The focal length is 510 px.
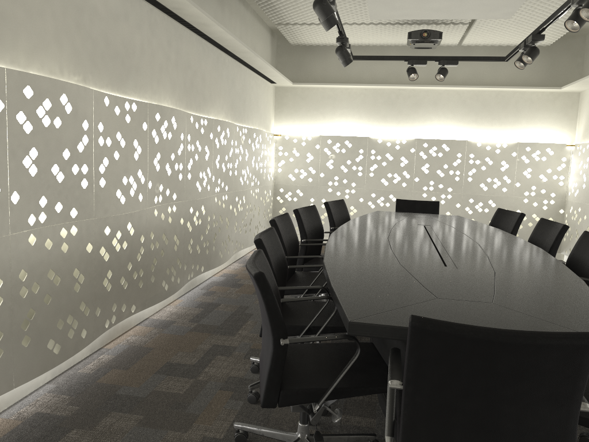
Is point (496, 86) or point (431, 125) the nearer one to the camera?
point (496, 86)

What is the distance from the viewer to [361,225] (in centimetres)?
360

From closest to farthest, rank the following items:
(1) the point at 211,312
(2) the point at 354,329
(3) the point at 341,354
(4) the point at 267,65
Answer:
(2) the point at 354,329 → (3) the point at 341,354 → (1) the point at 211,312 → (4) the point at 267,65

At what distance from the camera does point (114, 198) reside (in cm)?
279

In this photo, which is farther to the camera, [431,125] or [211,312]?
[431,125]

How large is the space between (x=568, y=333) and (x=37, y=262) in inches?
81.0

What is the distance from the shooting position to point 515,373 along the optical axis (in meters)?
1.17

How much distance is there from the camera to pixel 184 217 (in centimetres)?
381

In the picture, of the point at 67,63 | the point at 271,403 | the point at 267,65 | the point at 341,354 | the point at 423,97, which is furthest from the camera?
the point at 423,97

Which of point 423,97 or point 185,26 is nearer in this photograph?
point 185,26

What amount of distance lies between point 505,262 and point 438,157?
4.01 meters

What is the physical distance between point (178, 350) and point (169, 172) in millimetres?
1336

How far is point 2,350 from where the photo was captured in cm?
213

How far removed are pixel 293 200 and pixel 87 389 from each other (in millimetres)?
4520

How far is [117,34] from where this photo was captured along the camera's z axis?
9.35 feet

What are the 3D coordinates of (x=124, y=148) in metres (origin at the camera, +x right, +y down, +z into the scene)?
(-0.96, -0.41, 2.89)

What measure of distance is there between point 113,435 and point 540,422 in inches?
61.5

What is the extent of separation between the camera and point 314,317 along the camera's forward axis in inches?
87.3

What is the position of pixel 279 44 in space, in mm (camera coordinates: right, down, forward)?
(-198, -2288, 6621)

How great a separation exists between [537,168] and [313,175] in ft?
8.88

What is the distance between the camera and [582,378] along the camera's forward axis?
1172 mm

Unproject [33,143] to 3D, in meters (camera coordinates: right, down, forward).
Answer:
(-1.10, -0.33, 2.14)

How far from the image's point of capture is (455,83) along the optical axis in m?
6.28
